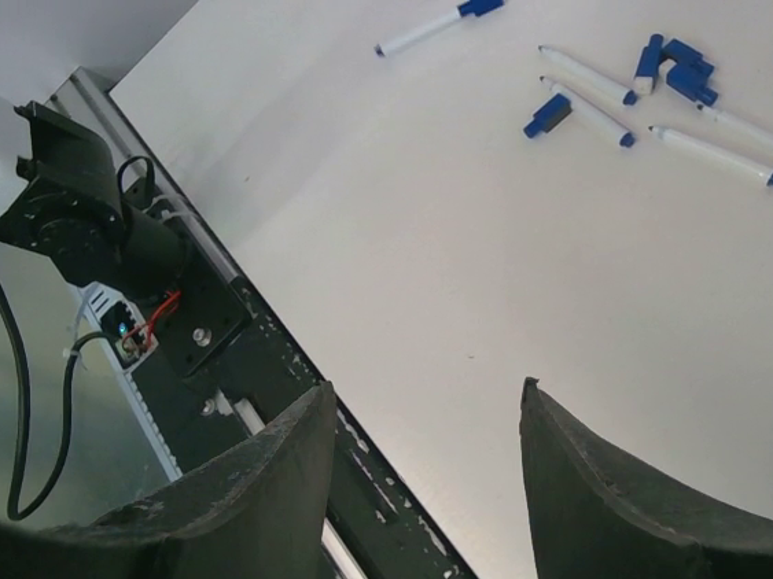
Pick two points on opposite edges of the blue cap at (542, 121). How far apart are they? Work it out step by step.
Real size ≈ 3.5 cm
Edges: (528, 134), (568, 99)
Apparent size = √((568 − 528)² + (134 − 99)²) = 53 px
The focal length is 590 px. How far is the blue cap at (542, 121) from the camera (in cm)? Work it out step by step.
Depth = focal length × real size ÷ apparent size = 590 × 3.5 ÷ 53 = 39.0 cm
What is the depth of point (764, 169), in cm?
34.0
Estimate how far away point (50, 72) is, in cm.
61.3
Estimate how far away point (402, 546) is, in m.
0.350
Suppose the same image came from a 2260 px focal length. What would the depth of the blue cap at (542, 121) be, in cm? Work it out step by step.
Depth = focal length × real size ÷ apparent size = 2260 × 3.5 ÷ 53 = 149.2 cm
